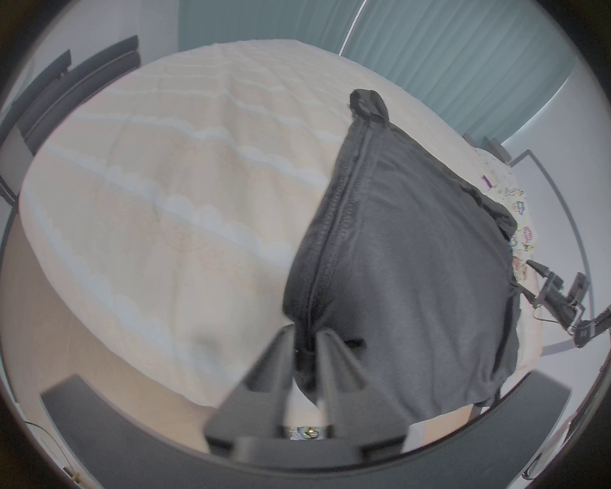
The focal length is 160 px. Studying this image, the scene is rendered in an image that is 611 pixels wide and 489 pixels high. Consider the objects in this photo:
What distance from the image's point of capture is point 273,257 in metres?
0.10

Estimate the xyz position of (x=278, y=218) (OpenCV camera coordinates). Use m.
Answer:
(-0.018, -0.017, 0.113)

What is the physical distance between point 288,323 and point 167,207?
0.362ft

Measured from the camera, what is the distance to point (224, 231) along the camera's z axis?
0.10 metres

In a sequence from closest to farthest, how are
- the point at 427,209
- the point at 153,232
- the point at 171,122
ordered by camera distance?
the point at 153,232 → the point at 171,122 → the point at 427,209

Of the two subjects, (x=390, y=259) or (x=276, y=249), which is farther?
(x=390, y=259)

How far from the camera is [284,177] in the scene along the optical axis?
12.6cm

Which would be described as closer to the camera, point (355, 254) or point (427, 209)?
point (355, 254)

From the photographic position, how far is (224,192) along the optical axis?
0.351ft

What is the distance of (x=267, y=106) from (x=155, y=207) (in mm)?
169

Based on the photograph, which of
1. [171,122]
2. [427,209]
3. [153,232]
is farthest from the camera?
[427,209]

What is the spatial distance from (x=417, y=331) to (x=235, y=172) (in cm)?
19.6

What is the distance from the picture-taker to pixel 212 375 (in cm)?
7.0

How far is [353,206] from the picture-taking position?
0.13 m

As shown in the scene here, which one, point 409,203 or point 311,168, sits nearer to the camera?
point 311,168

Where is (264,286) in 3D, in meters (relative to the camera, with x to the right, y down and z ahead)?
(-0.024, 0.025, 0.094)

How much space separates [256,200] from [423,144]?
14.89 inches

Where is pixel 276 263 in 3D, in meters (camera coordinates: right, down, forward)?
(-0.018, 0.012, 0.101)

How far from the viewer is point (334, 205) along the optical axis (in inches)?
5.06

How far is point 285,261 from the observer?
0.10 m

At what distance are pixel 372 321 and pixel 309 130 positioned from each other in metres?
0.19

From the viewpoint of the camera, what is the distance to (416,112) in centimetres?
43.2

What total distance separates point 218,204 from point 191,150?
0.07 m
